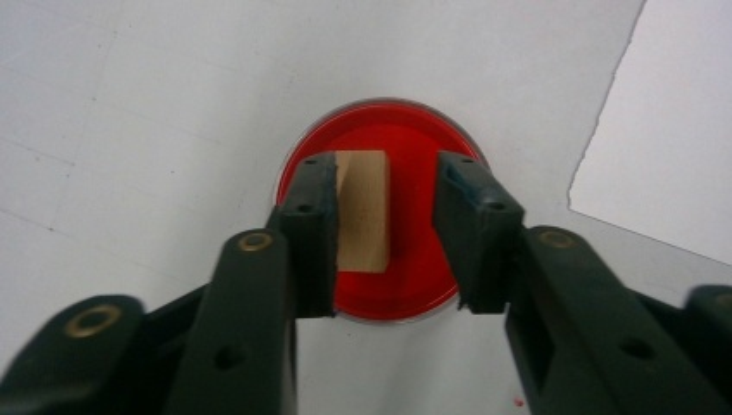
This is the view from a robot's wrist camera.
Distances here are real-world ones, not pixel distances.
Euclidean distance point (159, 56) to point (558, 199) = 7 inches
depth of point (525, 123) = 5 inches
camera range to point (560, 156) = 5 inches
lens-to-point (223, 70) distance = 6 inches
farther from camera (point (159, 56) vs point (347, 127)) = Point (159, 56)
point (223, 70) to point (525, 123) straight line = 5 inches
